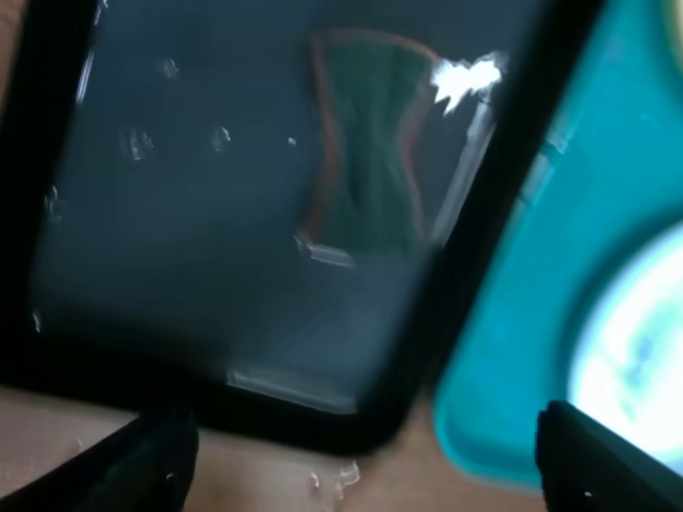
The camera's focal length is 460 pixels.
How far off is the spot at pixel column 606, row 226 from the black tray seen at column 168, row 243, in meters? 0.228 m
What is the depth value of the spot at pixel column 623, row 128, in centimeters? 23.2 cm
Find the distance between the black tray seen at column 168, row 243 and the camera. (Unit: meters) 0.218 m
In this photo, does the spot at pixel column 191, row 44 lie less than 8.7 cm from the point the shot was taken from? no
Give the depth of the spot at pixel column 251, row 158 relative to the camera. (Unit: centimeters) 21.0 cm
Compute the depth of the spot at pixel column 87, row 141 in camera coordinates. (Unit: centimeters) 20.1 cm
